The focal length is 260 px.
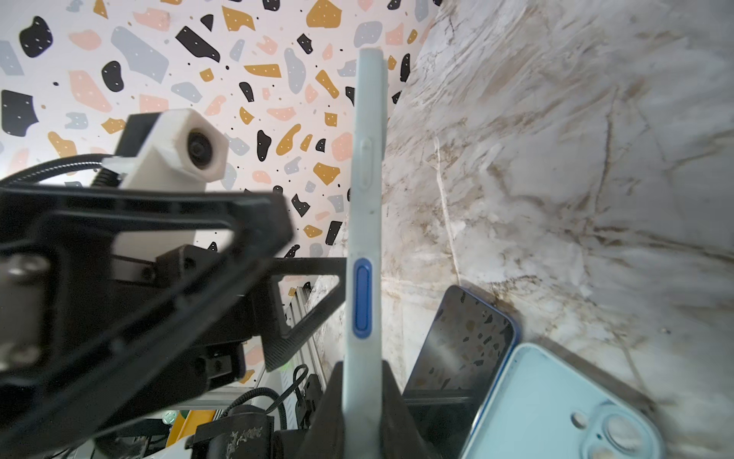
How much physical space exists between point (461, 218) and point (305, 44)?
1.304 feet

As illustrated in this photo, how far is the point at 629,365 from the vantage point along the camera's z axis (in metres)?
0.142

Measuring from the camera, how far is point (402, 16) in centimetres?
48.6

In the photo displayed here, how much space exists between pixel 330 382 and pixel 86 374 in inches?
2.30

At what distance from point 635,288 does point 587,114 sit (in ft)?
0.411

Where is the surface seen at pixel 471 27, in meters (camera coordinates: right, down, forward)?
(0.150, -0.254, 0.350)

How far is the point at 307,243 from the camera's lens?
1.869ft

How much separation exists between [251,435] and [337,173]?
1.364 feet

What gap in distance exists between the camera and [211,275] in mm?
68

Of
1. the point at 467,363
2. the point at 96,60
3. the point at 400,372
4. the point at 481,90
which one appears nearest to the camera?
the point at 467,363

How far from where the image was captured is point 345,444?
65mm

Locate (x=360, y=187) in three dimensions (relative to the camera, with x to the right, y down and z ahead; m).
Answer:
(0.000, -0.012, 0.083)

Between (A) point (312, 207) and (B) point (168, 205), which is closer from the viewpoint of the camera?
(B) point (168, 205)

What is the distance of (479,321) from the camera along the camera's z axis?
0.211m

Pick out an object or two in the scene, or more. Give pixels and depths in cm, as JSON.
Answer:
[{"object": "blue button", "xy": [362, 297], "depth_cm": 7.4}]

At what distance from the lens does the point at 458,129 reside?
1.021 feet

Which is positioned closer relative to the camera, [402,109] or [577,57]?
[577,57]

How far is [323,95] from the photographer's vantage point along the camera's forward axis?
0.486 meters
